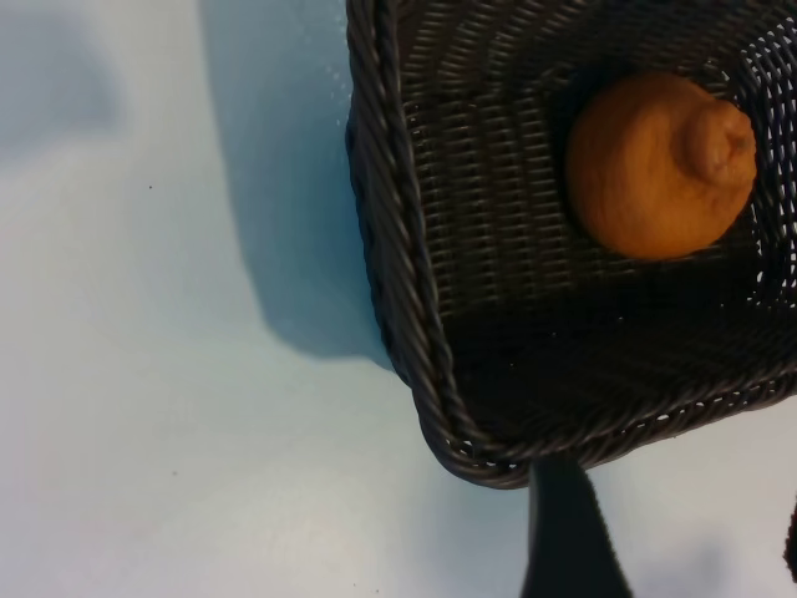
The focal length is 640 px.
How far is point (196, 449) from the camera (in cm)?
17.8
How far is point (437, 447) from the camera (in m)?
0.152
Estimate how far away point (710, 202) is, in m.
0.192
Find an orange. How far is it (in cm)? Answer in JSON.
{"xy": [660, 162], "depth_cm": 18.8}
